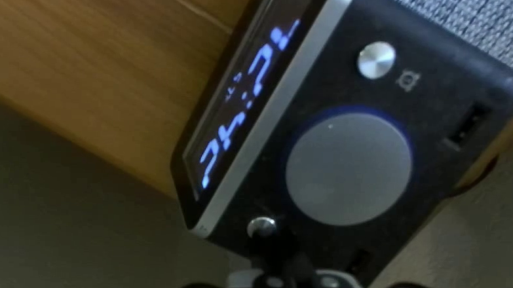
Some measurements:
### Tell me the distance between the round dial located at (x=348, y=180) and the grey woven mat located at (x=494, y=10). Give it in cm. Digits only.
10.3

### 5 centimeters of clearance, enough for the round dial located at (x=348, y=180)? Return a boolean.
true

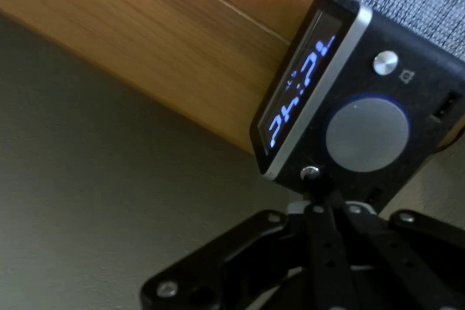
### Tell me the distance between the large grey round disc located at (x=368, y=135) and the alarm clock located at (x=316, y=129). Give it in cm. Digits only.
2.5

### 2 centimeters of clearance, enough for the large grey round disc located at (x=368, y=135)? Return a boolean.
false

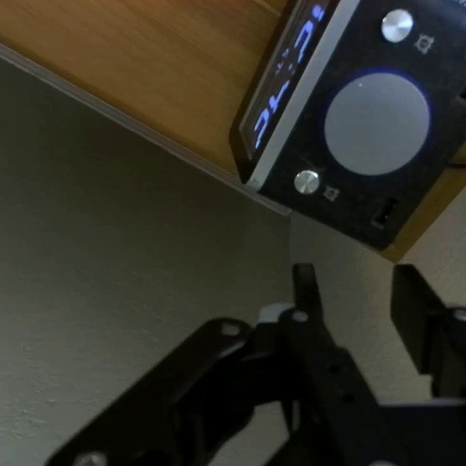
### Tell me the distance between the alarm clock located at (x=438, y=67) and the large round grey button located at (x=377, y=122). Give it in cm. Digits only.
2.8

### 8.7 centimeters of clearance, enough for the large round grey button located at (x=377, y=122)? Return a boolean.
true

